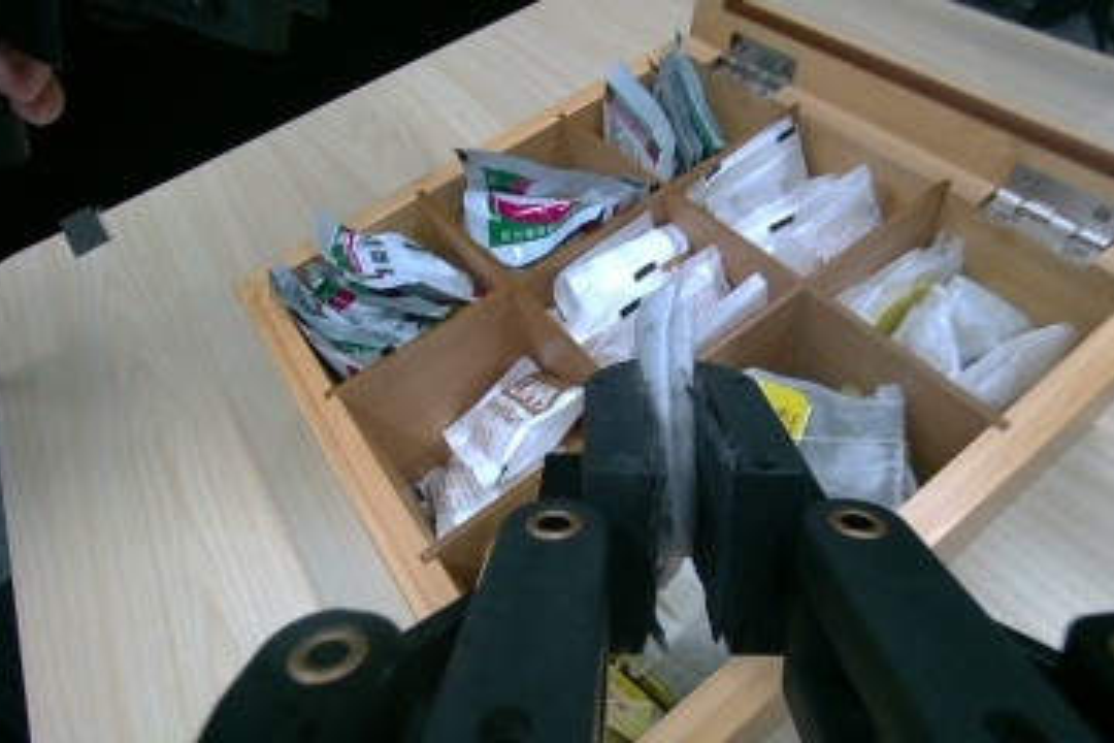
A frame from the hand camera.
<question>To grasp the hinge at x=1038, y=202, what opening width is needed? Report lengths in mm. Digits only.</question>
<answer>20</answer>
